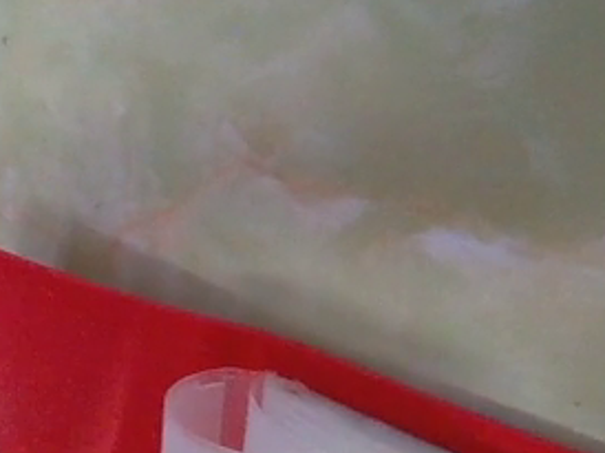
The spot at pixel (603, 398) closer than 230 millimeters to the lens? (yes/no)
Yes
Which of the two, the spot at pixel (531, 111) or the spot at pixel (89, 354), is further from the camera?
spot at pixel (89, 354)
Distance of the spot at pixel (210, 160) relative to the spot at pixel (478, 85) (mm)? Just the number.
50
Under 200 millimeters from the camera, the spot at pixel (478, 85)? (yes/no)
Yes
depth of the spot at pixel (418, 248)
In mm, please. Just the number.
128
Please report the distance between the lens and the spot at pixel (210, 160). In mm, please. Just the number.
149
